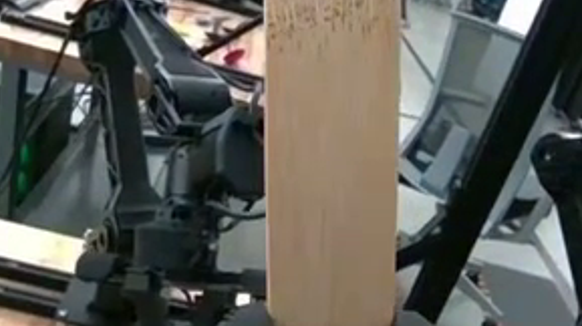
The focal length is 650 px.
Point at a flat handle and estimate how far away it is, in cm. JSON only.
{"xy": [331, 274], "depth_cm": 9.6}
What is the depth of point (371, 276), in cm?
9.6
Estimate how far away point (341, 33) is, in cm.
8.9
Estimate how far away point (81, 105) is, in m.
2.874
